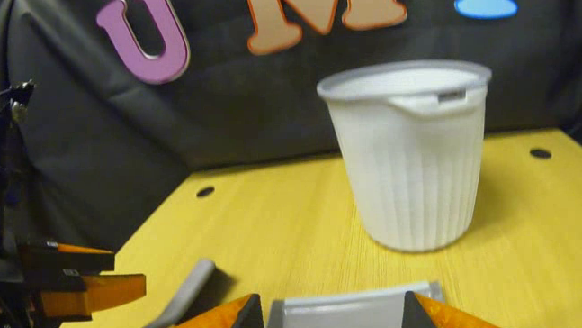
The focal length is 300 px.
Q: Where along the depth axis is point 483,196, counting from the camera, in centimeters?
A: 39.0 centimeters
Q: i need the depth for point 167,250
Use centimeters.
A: 52.2 centimeters
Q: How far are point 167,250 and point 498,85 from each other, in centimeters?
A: 80.3 centimeters
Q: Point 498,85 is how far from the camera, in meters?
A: 0.486 meters
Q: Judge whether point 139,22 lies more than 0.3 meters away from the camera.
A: Yes
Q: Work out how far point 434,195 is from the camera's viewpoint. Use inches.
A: 10.2 inches
